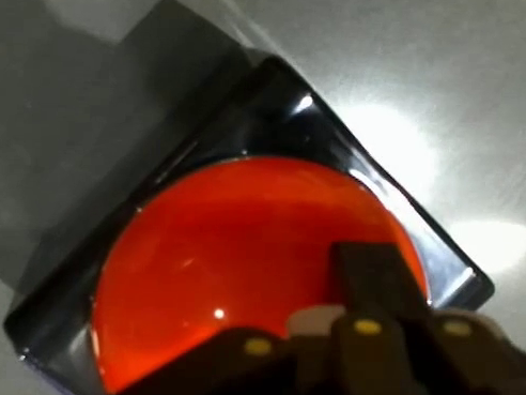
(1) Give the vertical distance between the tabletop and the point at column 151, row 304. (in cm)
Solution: about 10.8 cm
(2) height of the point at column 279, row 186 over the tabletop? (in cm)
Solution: about 9.6 cm
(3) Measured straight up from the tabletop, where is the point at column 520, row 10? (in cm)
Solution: about 0.0 cm
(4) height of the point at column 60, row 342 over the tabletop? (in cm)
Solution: about 7.1 cm
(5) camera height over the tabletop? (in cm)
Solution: about 28.0 cm
